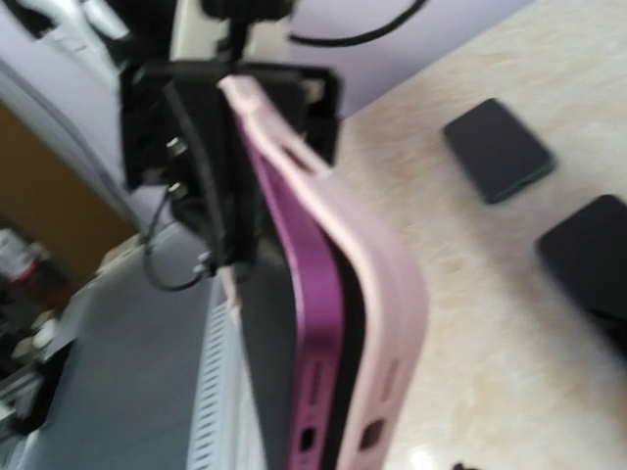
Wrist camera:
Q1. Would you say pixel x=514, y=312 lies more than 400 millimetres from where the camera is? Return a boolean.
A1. false

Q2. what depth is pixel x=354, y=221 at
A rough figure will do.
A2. 89 millimetres

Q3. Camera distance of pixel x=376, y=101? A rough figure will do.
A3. 706 millimetres

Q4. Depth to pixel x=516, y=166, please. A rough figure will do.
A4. 408 millimetres

